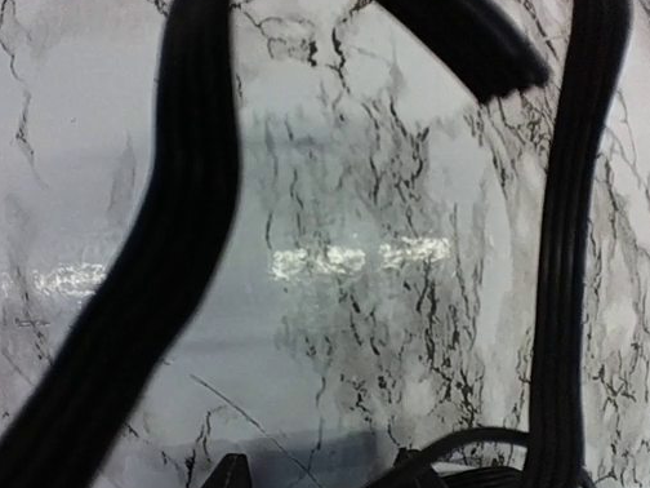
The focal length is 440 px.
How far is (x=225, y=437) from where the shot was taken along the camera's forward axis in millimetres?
94

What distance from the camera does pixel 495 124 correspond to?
0.110 meters

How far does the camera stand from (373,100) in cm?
10.3

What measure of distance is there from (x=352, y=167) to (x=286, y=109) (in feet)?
0.066

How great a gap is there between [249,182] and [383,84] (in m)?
0.041

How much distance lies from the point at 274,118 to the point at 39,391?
0.277 ft

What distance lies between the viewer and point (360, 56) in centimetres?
10.3

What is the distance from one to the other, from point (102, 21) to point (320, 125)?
0.199 feet

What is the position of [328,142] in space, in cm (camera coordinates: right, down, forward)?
(0.1, -2.3, 10.1)

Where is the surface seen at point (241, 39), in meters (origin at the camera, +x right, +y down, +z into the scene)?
(-0.020, -0.049, 0.097)

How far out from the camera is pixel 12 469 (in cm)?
8.2

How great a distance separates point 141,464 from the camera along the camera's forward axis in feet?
0.294

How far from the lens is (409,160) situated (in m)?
0.105

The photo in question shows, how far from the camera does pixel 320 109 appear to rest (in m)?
0.101

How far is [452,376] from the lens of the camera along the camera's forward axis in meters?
0.106

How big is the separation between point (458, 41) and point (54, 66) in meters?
0.104

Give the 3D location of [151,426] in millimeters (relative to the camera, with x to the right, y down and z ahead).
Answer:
(-39, 42, 91)

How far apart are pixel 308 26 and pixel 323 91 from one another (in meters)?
0.018
